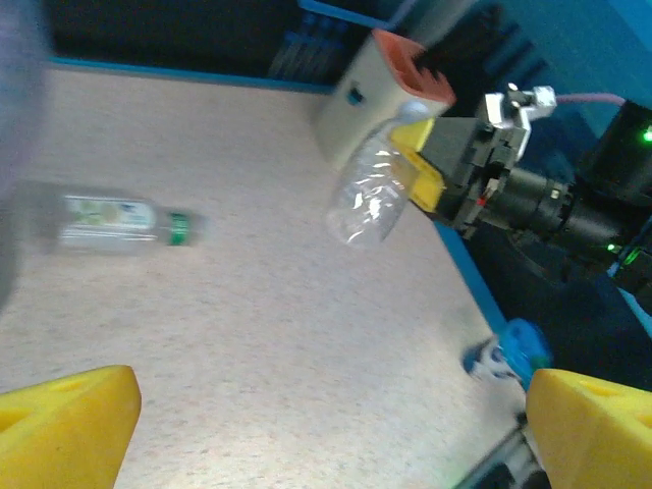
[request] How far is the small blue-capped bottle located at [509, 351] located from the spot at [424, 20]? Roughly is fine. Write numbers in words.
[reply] sixty-three centimetres
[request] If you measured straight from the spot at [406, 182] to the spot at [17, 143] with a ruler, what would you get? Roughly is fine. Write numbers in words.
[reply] twenty-seven centimetres
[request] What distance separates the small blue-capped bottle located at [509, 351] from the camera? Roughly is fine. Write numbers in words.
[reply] fifty-seven centimetres
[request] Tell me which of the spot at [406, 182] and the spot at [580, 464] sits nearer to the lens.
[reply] the spot at [580, 464]
